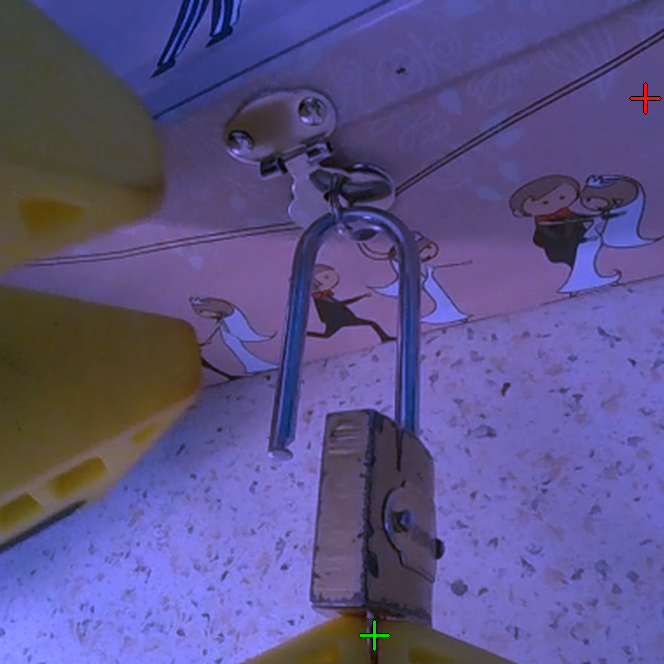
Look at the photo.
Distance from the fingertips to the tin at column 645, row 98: 10.0 cm.
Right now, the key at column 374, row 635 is 1.0 cm from the gripper tips.
